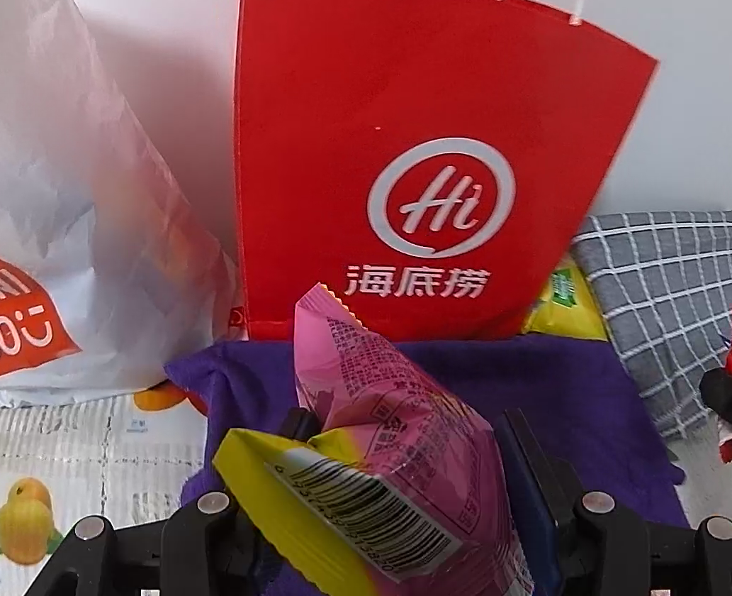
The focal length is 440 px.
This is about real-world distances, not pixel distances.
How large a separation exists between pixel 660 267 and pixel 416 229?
31.5 cm

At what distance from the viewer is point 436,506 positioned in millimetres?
76

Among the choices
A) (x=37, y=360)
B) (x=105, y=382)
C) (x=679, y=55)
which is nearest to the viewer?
(x=37, y=360)

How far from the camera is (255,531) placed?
74mm

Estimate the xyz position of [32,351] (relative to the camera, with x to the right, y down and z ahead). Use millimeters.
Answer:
(-203, 30, 206)

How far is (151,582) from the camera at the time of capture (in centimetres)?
6.5

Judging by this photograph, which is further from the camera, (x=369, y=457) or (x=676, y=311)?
(x=676, y=311)

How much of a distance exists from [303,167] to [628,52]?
0.187m

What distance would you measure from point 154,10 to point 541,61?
248mm

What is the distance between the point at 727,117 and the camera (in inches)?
13.84

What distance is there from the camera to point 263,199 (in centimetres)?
21.9

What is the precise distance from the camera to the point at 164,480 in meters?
0.248

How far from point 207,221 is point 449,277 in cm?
20.8

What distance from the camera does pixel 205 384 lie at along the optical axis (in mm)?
274

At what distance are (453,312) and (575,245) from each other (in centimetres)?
16.0

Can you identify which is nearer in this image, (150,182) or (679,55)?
(150,182)

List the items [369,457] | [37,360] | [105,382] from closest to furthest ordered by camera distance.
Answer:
[369,457] < [37,360] < [105,382]

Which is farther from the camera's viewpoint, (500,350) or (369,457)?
(500,350)

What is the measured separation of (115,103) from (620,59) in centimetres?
27.2

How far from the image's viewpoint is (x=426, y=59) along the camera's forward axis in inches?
6.85

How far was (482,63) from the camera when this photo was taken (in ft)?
0.585

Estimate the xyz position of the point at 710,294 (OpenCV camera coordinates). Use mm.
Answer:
(413, -7, 407)

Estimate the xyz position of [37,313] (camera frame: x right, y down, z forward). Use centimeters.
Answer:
(-18.5, 0.8, 19.4)
